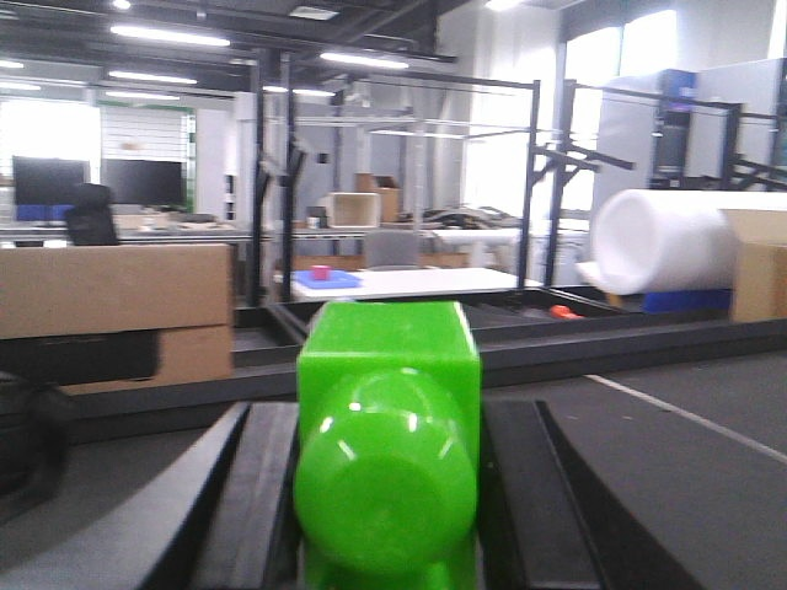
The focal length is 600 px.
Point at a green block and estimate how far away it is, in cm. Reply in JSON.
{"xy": [387, 358], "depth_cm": 10.8}
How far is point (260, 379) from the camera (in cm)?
105.4
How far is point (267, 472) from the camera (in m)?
0.10
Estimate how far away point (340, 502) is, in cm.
9.5
